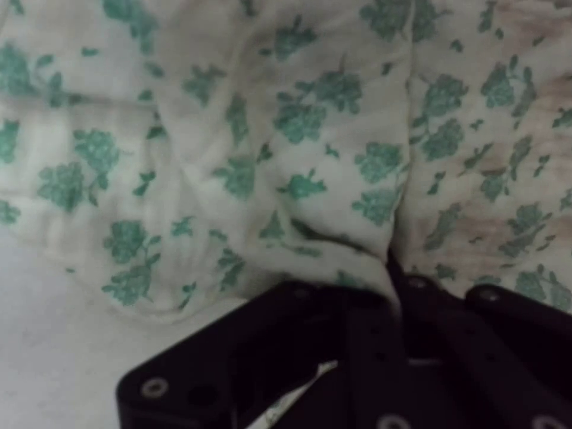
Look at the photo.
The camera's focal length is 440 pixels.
Looking at the point at (9,376) and the point at (447,123), the camera sits closer to the point at (447,123).
The point at (475,206) appears at a camera distance of 15.5 cm.
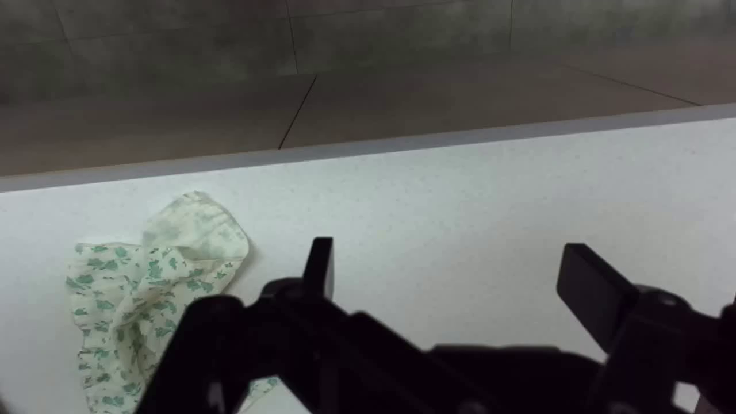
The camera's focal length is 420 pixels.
Looking at the point at (340,30) and the point at (486,144), the camera sits closer to the point at (486,144).
The point at (536,196) appears at a camera distance of 41.5 cm.
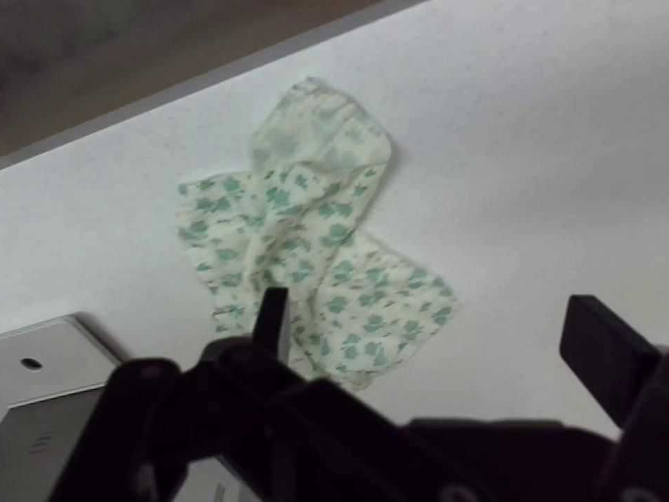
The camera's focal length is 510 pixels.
Looking at the point at (476,184) and the point at (519,23), the camera sits closer to the point at (519,23).
The point at (498,330) appears at a camera distance of 48.8 cm.
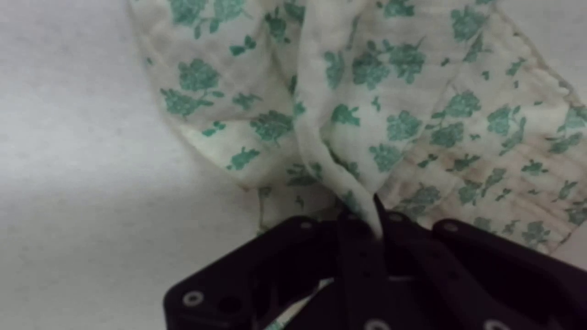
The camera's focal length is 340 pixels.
Looking at the point at (311,307) and the point at (9,100), the camera sits closer to the point at (311,307).
The point at (505,31) appears at a camera distance of 14.0 cm.
